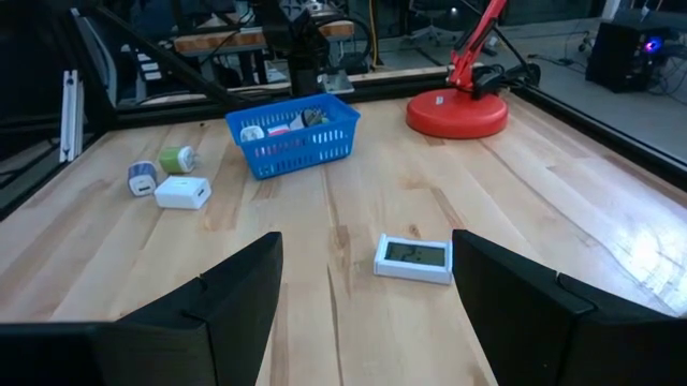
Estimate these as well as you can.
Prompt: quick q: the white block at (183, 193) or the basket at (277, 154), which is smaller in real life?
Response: the white block

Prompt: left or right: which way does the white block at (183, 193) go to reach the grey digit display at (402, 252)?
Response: right

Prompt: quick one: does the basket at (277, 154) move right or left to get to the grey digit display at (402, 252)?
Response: right

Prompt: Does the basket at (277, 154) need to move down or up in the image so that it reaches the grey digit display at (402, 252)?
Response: down

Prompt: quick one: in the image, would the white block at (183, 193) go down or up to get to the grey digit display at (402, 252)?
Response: down

